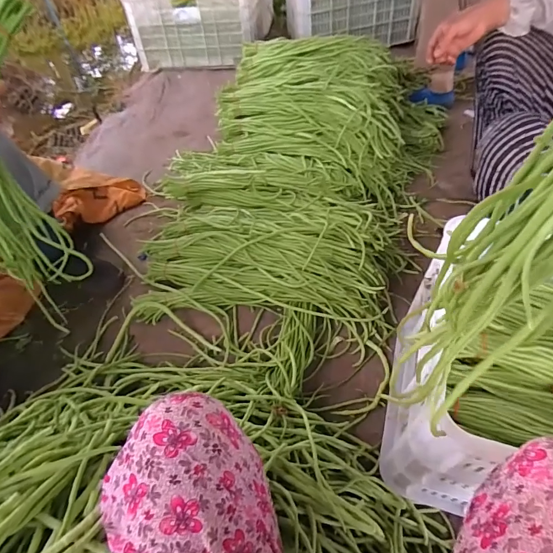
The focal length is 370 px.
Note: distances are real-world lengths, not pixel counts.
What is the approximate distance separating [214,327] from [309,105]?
2.584 ft

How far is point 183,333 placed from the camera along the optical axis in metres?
0.897

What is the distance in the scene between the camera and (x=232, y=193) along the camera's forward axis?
43.68 inches

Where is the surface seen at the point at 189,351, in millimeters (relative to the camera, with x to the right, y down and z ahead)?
(-208, 182, 876)

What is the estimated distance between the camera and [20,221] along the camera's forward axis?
2.417ft

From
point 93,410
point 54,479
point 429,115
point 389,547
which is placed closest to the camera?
point 54,479

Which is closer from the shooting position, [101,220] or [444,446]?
[444,446]

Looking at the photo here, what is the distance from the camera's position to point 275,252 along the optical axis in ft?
2.927

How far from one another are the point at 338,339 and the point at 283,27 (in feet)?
7.239

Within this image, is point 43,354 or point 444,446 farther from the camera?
point 43,354

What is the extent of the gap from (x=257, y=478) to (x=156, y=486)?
10.4 cm

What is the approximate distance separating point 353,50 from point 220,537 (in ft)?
4.846

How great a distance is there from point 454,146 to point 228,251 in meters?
0.962

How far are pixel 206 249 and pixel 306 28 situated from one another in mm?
1412

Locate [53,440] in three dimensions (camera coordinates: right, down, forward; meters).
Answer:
(-0.298, 0.220, 0.477)

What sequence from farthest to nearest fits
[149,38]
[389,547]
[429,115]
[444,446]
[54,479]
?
[149,38]
[429,115]
[389,547]
[444,446]
[54,479]

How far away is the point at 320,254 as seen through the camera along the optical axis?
0.870m

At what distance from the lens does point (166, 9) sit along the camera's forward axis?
72.22 inches

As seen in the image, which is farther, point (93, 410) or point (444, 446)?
point (93, 410)

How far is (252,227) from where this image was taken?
2.911ft

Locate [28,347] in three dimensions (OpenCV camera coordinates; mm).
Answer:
(-619, 181, 913)

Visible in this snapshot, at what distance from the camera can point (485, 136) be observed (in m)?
0.671

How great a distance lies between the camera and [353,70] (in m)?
1.322
